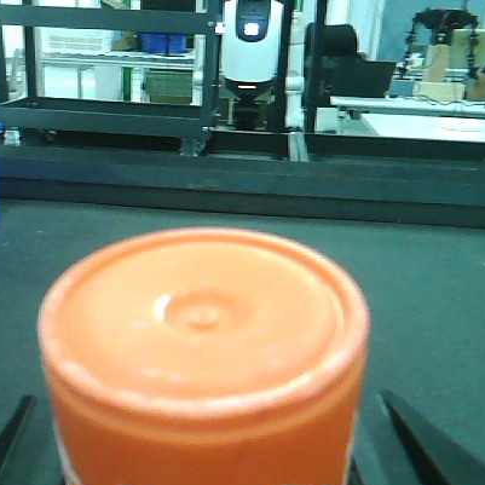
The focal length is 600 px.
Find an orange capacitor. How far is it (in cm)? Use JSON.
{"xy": [201, 400], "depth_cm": 7.2}
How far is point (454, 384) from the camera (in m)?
0.621
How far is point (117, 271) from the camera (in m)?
0.094
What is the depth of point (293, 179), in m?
1.104
